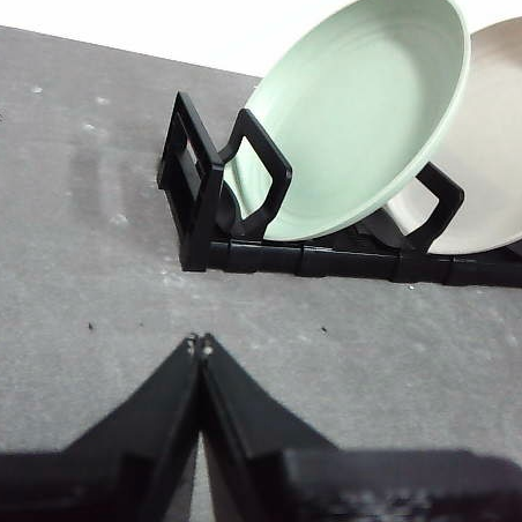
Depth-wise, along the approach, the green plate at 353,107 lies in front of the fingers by 28.2 centimeters.
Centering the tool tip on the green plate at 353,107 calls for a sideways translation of 11.3 centimeters right.
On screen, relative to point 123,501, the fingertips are higher.
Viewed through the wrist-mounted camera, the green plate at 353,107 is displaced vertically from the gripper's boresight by 3.1 centimeters up.
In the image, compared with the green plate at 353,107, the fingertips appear lower.
